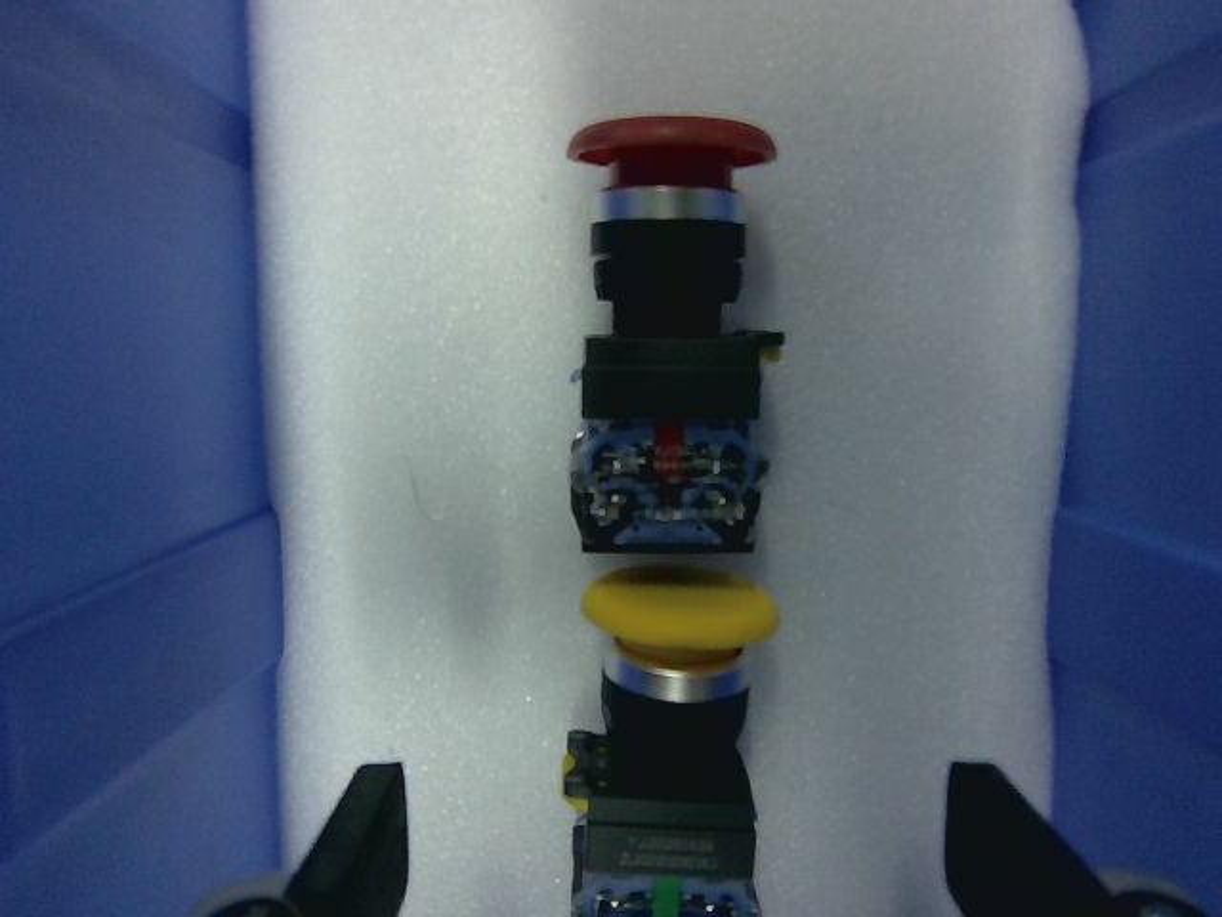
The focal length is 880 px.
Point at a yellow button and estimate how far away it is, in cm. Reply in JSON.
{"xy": [655, 606], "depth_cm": 17.2}
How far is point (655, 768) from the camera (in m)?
0.17
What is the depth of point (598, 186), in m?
0.19
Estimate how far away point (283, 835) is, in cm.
20.5
